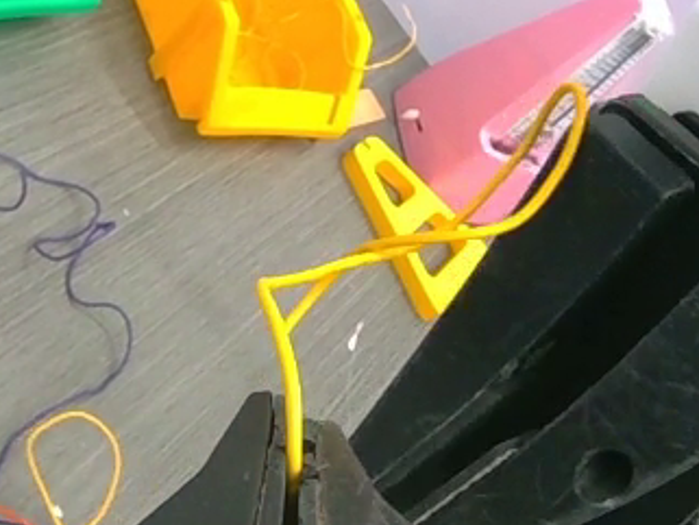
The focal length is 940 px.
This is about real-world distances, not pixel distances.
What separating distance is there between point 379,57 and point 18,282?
401 millimetres

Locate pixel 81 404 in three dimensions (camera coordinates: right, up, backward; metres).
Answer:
(-0.129, -0.068, -0.443)

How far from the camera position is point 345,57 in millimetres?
608

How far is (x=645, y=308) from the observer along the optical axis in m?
0.165

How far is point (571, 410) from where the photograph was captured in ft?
0.516

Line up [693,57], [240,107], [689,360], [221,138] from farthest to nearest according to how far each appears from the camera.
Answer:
[221,138] → [240,107] → [693,57] → [689,360]

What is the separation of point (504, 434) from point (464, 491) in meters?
0.015

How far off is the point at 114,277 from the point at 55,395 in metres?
0.077

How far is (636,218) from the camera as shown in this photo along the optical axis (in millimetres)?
156

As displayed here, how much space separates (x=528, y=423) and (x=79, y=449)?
0.310 metres

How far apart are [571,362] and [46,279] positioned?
1.145 feet

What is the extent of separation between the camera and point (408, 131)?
0.723 meters

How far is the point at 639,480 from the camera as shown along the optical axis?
15.1cm

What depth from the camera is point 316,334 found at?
571 millimetres

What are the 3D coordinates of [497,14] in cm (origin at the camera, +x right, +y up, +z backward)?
(12.5, 21.0, -81.6)

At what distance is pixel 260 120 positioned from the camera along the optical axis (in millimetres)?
572

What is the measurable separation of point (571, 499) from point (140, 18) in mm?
506

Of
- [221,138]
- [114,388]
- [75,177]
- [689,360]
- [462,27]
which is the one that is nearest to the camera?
[689,360]

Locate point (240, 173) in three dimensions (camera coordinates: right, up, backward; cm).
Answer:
(-6.9, 5.5, -59.1)

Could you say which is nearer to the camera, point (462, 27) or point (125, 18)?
point (125, 18)

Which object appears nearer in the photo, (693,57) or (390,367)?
(693,57)

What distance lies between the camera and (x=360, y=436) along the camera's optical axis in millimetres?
172

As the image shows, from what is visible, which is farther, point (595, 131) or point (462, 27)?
point (462, 27)
